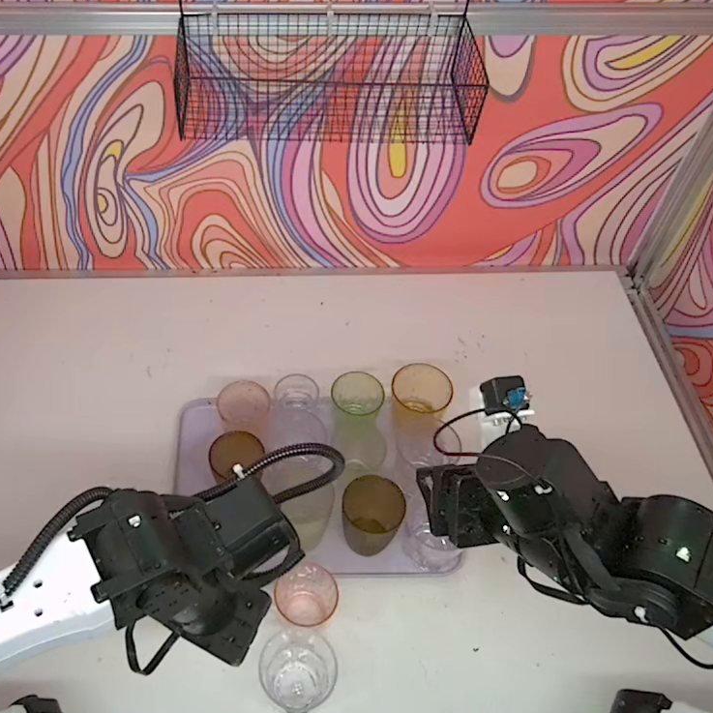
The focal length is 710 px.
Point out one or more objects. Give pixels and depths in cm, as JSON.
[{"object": "small clear cup", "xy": [296, 396], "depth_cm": 103.0}, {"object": "peach cup", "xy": [244, 404], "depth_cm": 101.3}, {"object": "yellow plastic cup", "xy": [418, 388], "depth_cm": 102.5}, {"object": "bright green cup", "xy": [357, 396], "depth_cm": 103.6}, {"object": "clear faceted cup back", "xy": [442, 556], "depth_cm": 85.4}]
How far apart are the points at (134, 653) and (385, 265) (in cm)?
86.8
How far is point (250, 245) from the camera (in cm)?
123.5
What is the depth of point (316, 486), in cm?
63.1
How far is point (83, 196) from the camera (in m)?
1.152
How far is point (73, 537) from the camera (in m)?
0.483
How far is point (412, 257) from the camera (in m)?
1.252
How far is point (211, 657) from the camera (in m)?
0.627
